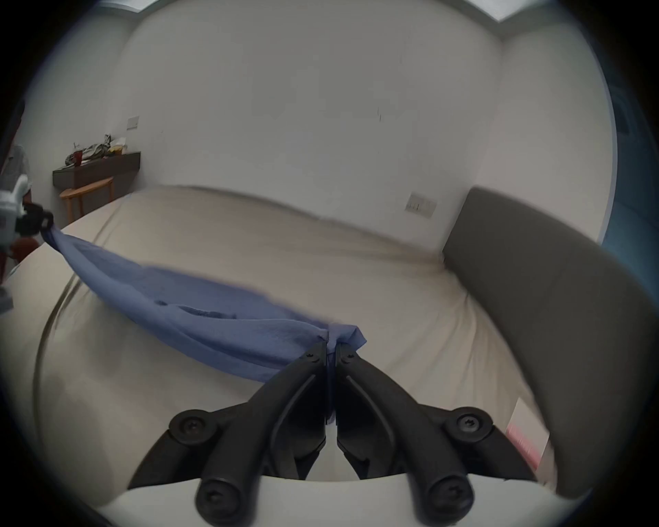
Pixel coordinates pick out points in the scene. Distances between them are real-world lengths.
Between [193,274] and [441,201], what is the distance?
1.226m

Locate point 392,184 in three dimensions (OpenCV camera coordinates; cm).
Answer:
(34.4, -43.5, 97.2)

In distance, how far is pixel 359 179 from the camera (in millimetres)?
978

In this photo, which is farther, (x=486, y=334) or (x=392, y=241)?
(x=392, y=241)

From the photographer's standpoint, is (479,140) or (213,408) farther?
(479,140)

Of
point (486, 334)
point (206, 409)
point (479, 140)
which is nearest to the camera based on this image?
point (206, 409)

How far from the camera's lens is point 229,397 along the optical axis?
23.8cm

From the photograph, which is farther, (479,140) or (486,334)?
(479,140)

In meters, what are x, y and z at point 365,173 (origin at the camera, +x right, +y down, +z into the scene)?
(0.190, -0.484, 0.957)

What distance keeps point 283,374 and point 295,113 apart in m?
1.117

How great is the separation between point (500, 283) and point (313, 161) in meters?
1.079

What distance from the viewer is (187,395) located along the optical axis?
216mm

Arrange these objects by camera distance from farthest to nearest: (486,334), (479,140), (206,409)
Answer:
(479,140), (486,334), (206,409)

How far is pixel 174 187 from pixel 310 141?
0.977 metres

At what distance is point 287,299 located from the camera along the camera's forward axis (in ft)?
1.598

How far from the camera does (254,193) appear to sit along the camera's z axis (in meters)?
1.051

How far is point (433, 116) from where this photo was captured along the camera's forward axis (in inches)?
29.43

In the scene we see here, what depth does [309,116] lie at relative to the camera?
81.4cm

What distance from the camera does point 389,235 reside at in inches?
44.42

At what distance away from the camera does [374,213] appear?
106.8cm

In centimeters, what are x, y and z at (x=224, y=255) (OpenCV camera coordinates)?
(-33.2, -2.6, 56.5)

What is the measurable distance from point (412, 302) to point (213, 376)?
23.78 inches

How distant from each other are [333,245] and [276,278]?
0.351m
